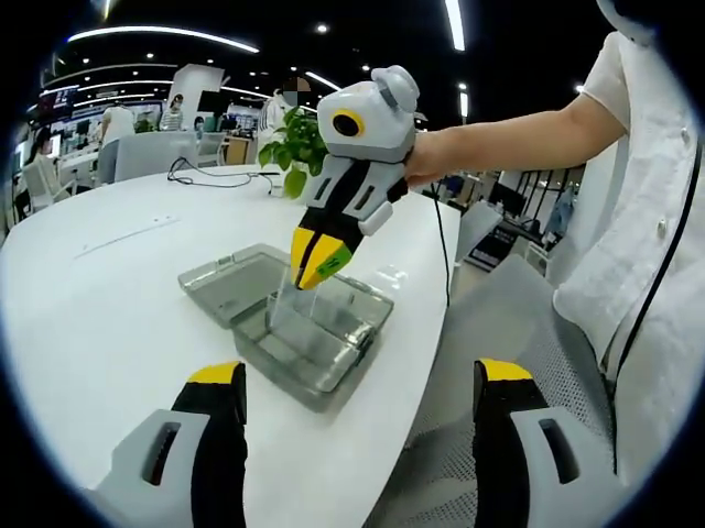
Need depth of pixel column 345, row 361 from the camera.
around 0.244 metres
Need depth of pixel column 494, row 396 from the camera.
around 0.071 metres
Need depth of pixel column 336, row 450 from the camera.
around 0.151 metres
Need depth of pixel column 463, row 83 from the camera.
around 2.893 metres
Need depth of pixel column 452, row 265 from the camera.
around 0.592 metres
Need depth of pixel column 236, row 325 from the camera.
around 0.198 metres
